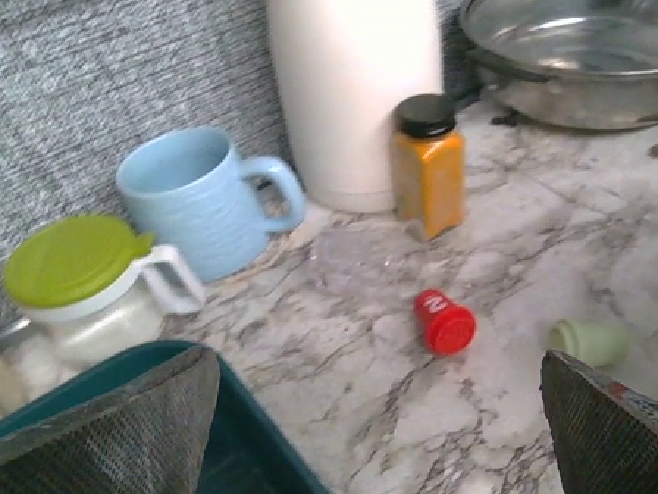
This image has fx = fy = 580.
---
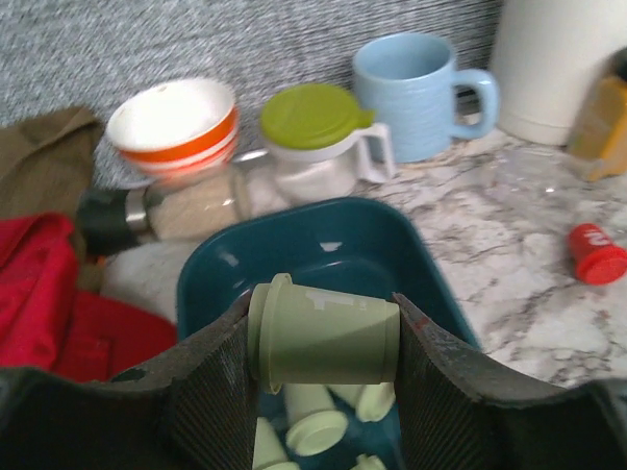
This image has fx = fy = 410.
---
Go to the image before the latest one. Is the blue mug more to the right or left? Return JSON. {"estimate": "left"}
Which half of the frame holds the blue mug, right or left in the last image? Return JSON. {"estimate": "right"}
